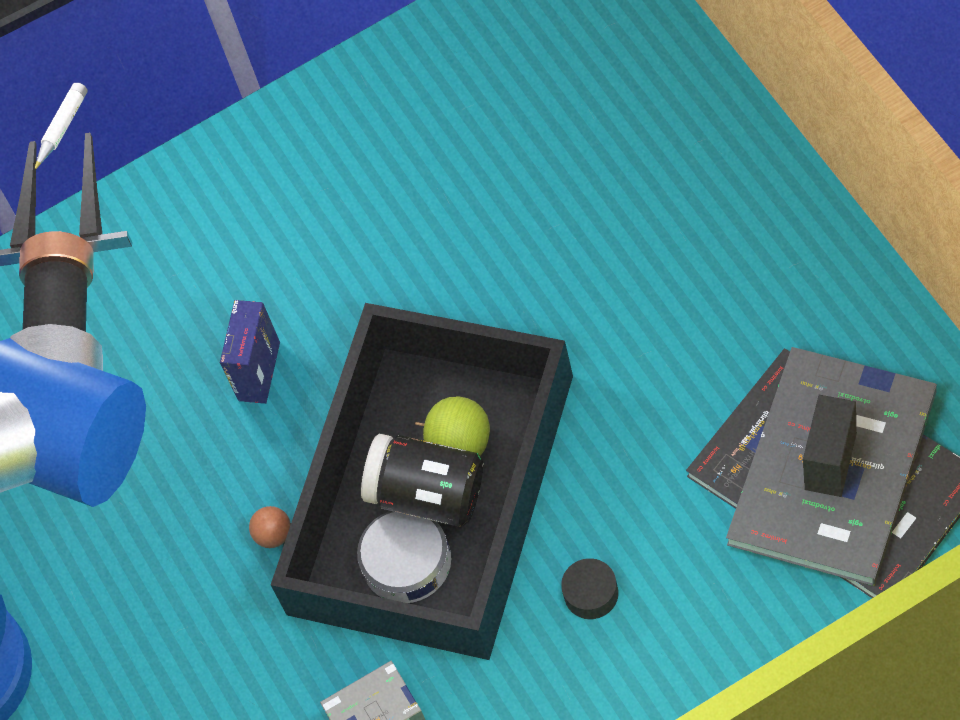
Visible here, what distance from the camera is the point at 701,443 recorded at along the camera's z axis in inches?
100.47

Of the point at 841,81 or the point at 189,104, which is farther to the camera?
the point at 189,104

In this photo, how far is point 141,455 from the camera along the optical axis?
2627 mm

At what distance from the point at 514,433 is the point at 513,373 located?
0.064 m

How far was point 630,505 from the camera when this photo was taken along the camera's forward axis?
253.2 cm

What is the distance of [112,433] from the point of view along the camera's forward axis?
2.208 meters

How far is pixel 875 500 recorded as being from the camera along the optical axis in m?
2.465

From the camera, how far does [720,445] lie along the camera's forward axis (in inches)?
99.68

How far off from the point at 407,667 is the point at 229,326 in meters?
0.373

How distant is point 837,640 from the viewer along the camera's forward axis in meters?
1.820

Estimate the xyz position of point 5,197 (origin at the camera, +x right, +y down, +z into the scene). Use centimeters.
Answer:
(-66.6, -22.8, 377.4)

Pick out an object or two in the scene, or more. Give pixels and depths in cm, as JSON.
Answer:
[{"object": "cap", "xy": [589, 588], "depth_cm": 247.3}, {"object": "book", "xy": [871, 478], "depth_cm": 247.6}]

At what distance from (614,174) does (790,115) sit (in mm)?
186

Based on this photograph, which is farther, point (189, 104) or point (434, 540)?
point (189, 104)

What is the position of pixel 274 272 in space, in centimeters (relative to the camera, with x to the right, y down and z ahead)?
(-20.7, -8.8, 270.2)

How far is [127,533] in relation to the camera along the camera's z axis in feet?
8.499

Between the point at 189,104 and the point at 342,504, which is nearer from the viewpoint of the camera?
the point at 342,504

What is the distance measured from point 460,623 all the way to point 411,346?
0.323 meters
